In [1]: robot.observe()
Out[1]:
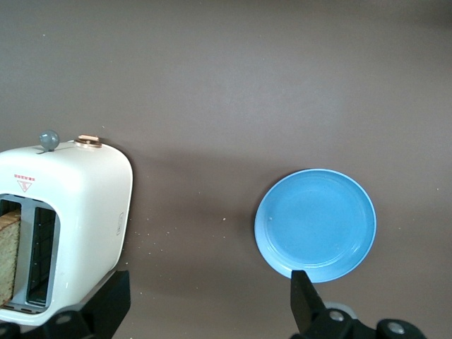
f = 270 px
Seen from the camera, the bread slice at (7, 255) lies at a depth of 12.5 inches.
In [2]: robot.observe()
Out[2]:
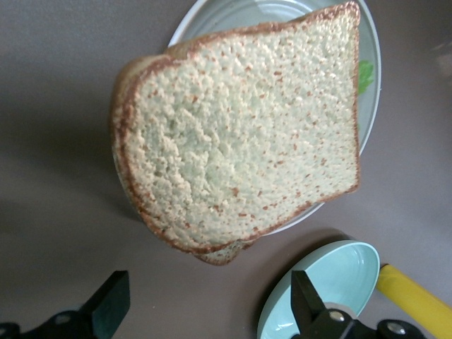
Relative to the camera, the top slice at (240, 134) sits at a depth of 5.3 inches.
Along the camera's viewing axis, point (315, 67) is 5.2 inches out.
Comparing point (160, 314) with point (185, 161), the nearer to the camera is point (185, 161).
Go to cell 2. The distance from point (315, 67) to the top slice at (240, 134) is 1.9 inches.
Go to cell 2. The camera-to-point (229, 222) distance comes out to 6.1 inches.
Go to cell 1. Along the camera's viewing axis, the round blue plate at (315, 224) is 18.5 inches out.
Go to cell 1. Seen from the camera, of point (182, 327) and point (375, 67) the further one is point (182, 327).
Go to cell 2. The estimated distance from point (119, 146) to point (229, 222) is 2.9 inches.
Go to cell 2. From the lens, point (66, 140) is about 6.4 inches away.
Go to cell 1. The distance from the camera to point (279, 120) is 17.6 inches.
